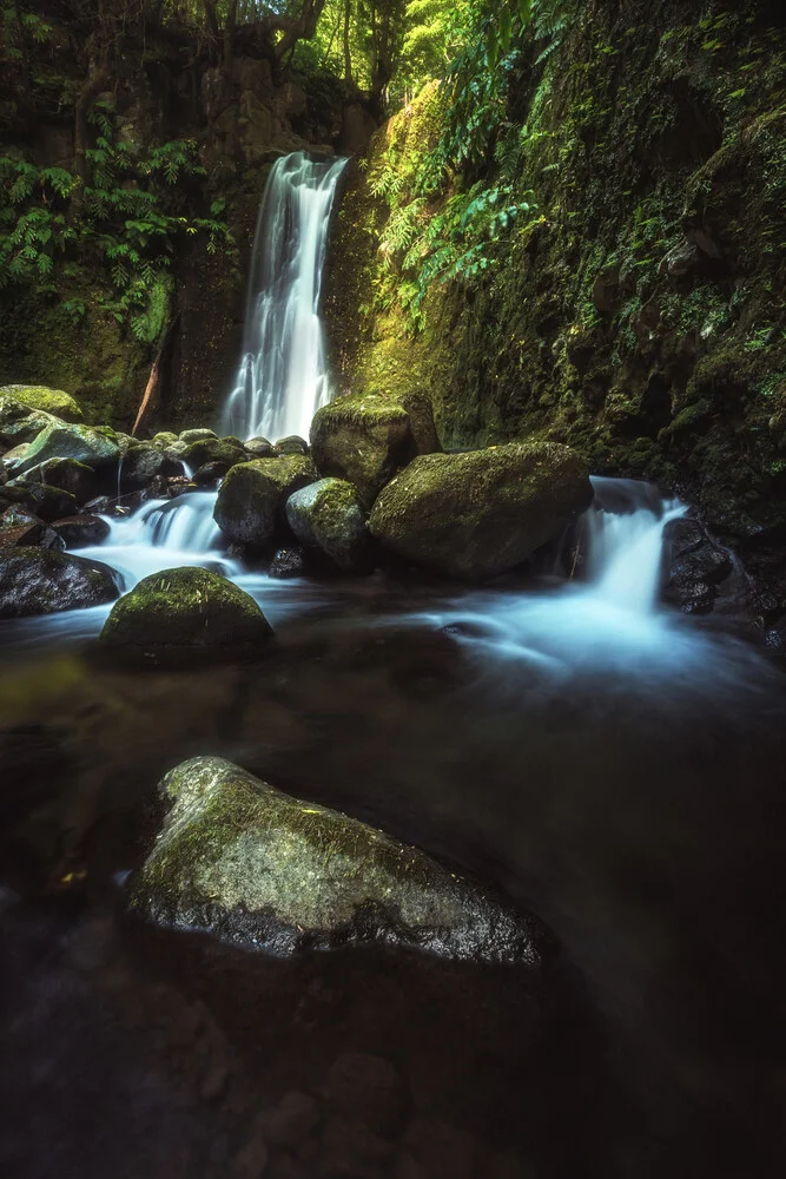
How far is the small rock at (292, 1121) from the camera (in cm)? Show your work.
Edges: (265, 1141), (313, 1099)
True size ≈ 14.6 cm
Apparent size = √((313 - 265)² + (1141 - 1099)²) = 64 px
Focal length ≈ 570 px
Depth = focal length × true size / apparent size = 570 × 14.6 / 64 = 130.0 cm
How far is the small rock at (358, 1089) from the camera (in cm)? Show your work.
Edges: (328, 1070), (403, 1108)
True size ≈ 20.5 cm
Apparent size = √((403 - 328)² + (1108 - 1070)²) = 84 px
Depth = focal length × true size / apparent size = 570 × 20.5 / 84 = 139.1 cm
